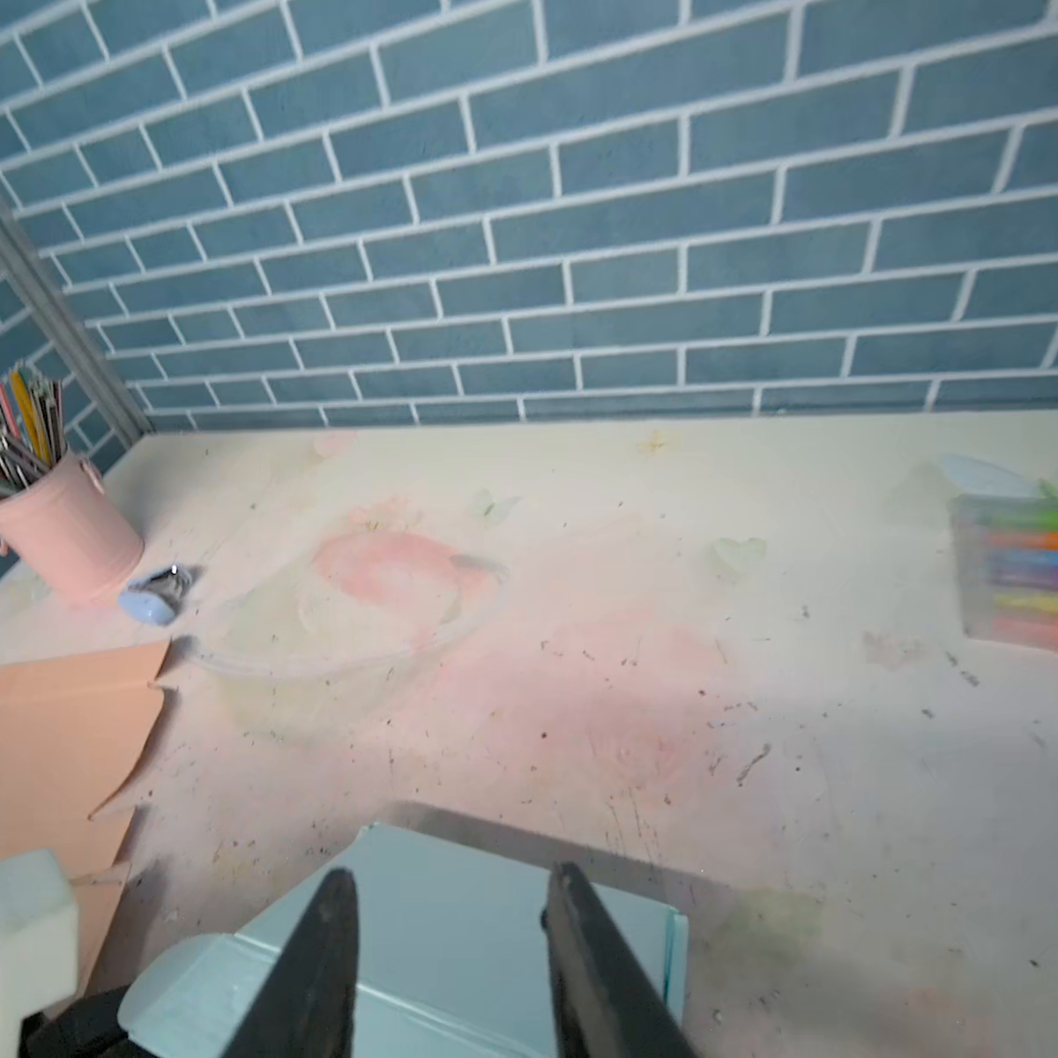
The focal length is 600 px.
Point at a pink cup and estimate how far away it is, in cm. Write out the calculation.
Pixel: (55, 523)
Edge pixels: (29, 487), (106, 602)
Apparent size = sqrt((106 - 29)**2 + (602 - 487)**2) = 138 px
Physical size ~ 12.2 cm
Depth = focal length * physical size / apparent size = 600 * 12.2 / 138 = 53.0 cm
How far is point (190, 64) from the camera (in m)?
0.50
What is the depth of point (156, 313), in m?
0.71
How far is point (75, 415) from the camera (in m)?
0.78
